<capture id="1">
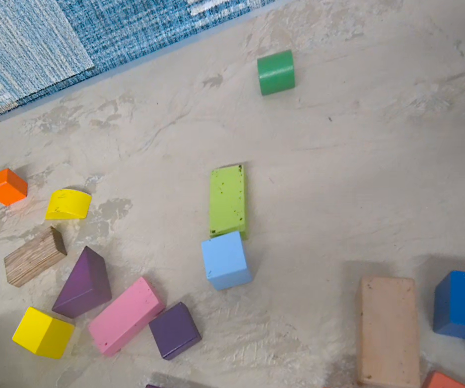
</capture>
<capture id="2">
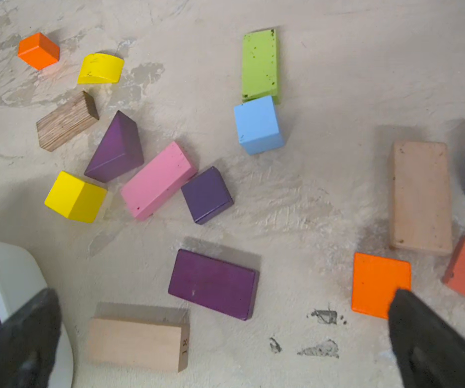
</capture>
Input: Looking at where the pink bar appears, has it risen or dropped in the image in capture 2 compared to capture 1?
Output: Risen
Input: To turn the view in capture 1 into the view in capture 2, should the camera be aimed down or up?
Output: Down
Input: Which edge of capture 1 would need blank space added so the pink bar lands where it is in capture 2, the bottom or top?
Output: Bottom
